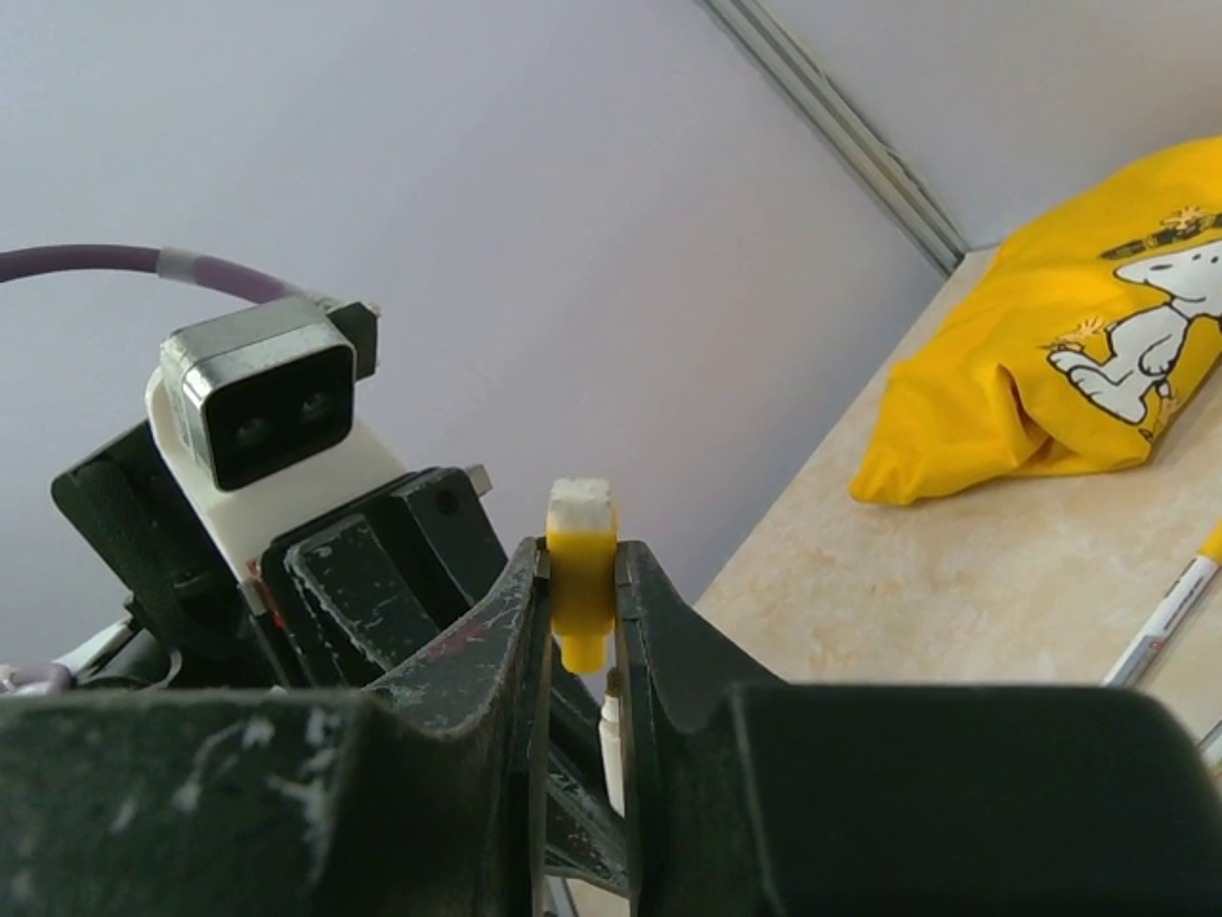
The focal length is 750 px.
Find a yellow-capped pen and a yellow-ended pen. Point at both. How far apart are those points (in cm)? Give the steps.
Yellow-capped pen: at (583, 533), depth ≈ 13.5 cm
Yellow-ended pen: at (1186, 593), depth ≈ 34.1 cm
Offset across the image ≈ 27.5 cm
Depth offset = 34.1 - 13.5 = 20.6 cm
Distance = √(offset across the image² + depth offset²) = √(27.5² + 20.6²) = 34.4 cm
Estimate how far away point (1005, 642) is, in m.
0.412
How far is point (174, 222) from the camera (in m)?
0.645
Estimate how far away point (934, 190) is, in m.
0.797
